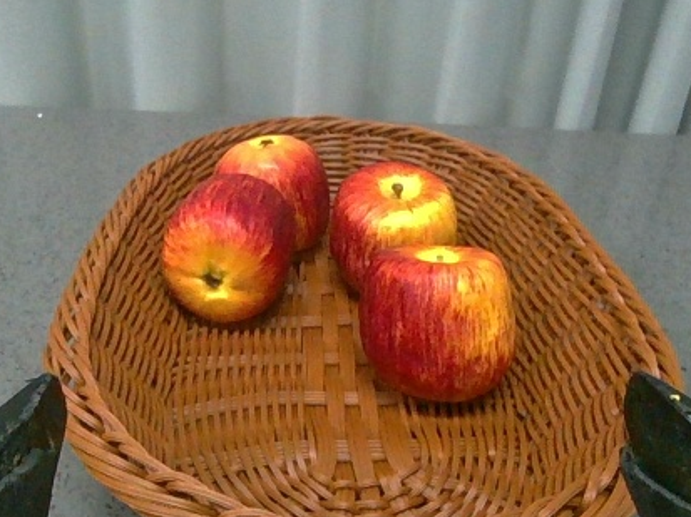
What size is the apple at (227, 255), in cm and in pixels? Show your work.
Real size ≈ 7.4 cm
Endpoints: (227, 174), (227, 322)
Size in the image = 322 - 174 = 148 px
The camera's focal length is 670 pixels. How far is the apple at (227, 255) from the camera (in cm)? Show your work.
Depth = focal length · real size / size in the image = 670 · 7.4 / 148 = 33.5 cm
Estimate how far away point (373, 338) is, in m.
0.281
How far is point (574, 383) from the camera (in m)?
0.270
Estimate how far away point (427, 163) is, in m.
0.432
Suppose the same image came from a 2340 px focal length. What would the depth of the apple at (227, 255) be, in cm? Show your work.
Depth = focal length · real size / size in the image = 2340 · 7.4 / 148 = 117.0 cm
